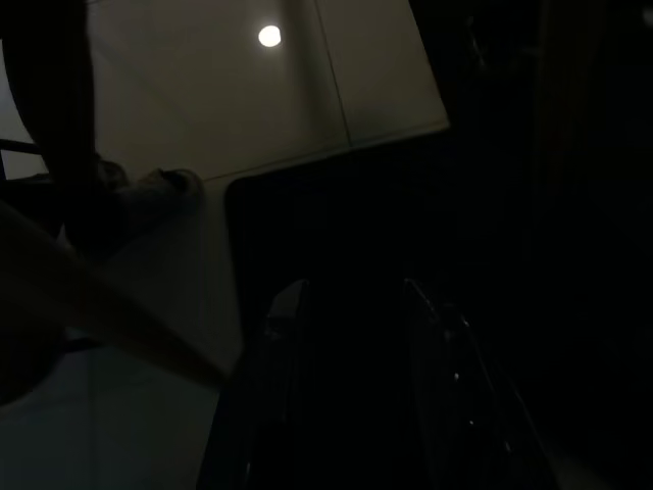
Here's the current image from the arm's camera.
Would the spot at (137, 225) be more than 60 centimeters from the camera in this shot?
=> yes
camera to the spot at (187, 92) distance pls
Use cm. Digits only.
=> 91.9
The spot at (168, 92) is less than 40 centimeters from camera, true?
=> no
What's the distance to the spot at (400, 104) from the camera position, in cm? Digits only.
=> 83.8
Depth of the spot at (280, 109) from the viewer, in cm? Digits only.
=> 87.5
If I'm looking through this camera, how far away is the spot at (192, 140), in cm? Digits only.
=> 88.7
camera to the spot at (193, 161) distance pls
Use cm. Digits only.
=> 87.4
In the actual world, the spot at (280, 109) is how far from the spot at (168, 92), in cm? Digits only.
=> 27.1
